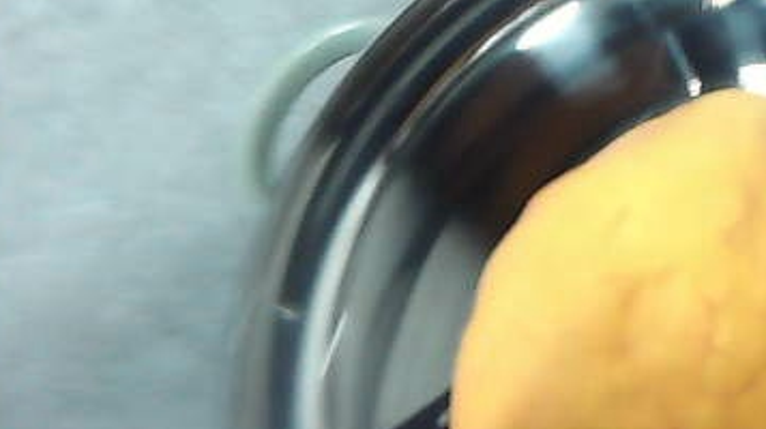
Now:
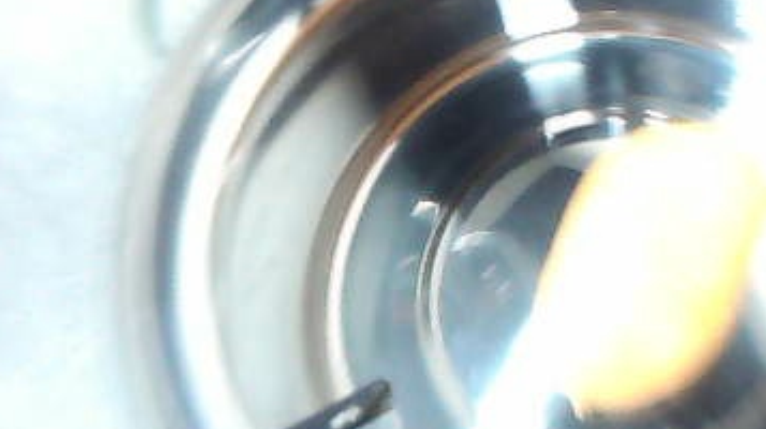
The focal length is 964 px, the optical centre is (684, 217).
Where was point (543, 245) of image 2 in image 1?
hidden
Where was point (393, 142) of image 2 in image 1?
hidden
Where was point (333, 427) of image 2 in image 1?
on the gripper
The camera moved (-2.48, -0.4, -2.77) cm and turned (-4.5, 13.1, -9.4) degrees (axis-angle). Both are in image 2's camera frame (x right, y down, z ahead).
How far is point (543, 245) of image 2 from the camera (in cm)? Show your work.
Match in image 1: hidden, so can't triangulate
Estimated depth ≈ 33.8 cm
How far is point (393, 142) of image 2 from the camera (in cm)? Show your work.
Match in image 1: hidden, so can't triangulate
Estimated depth ≈ 31.9 cm
